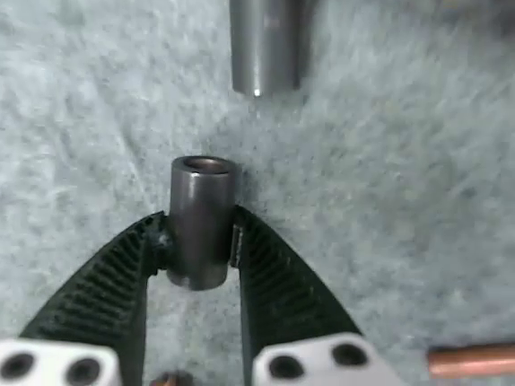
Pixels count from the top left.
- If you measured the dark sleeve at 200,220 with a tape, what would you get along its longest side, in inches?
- I'd guess 1.6 inches.
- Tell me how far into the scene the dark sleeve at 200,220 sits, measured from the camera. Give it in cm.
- It's roughly 11.6 centimeters from the lens.
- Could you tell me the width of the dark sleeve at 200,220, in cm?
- Just about 1.9 centimeters.
